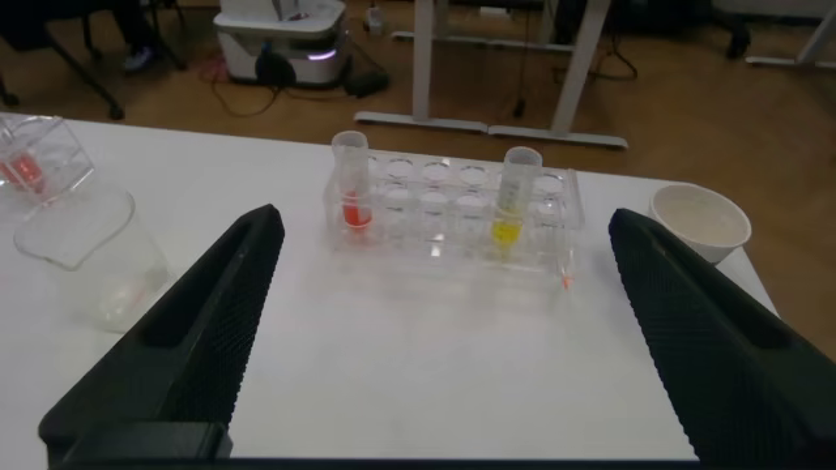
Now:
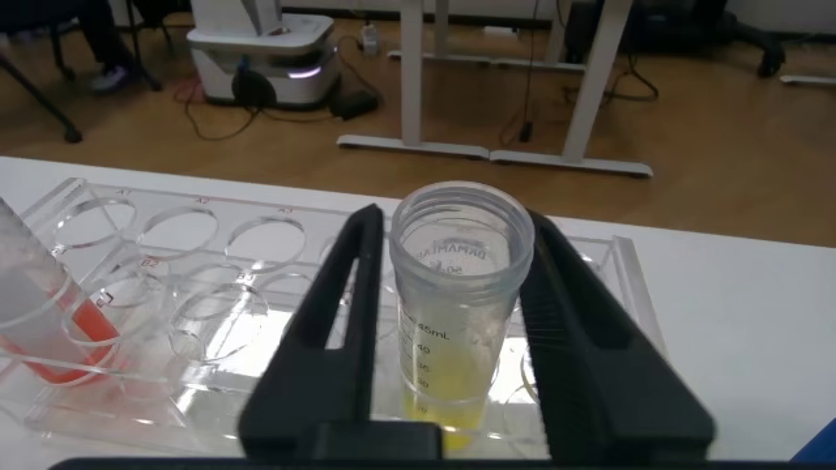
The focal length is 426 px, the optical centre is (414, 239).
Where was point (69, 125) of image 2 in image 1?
[113, 104]
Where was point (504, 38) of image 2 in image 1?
[499, 18]
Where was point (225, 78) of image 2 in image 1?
[249, 60]
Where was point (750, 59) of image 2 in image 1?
[720, 41]
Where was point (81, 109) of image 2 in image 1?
[114, 88]
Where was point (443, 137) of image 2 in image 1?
[447, 114]
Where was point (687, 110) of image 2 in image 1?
[662, 89]
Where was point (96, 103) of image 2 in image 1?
[127, 82]
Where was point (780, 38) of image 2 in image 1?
[747, 20]
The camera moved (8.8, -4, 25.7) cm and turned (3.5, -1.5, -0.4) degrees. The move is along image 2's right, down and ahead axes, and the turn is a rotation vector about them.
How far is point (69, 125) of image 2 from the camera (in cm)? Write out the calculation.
Match in image 1: (113, 104)
Lens distortion: small
With the camera's turn undone = (113, 104) rotated by (-3.5, 1.5, 0.4) degrees = (135, 132)
Parallax in x = 135 - 69 = 66 px
Pixels from centre = 135 - 414 = -279 px
Depth = (focal length × move right - pixels from centre × move ahead) / parallax = (426 × 8.8 - (-279) × 25.7) / 66 = (3748.8 - (-7170.3)) / 66 = 10919.1 / 66 = 165.4 cm
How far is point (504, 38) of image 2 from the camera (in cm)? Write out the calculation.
Match in image 1: (499, 18)
Lens distortion: small
With the camera's turn undone = (499, 18) rotated by (-3.5, 1.5, 0.4) degrees = (509, 50)
Parallax in y = 50 - 38 = 12 px
Pixels from centre = 50 - 239 = -189 px
Depth = (focal length × move down - pixels from centre × move ahead) / parallax = (426 × (-4) - (-189) × 25.7) / 12 = (-1704 - (-4857.3)) / 12 = 3153.3 / 12 = 262.8 cm
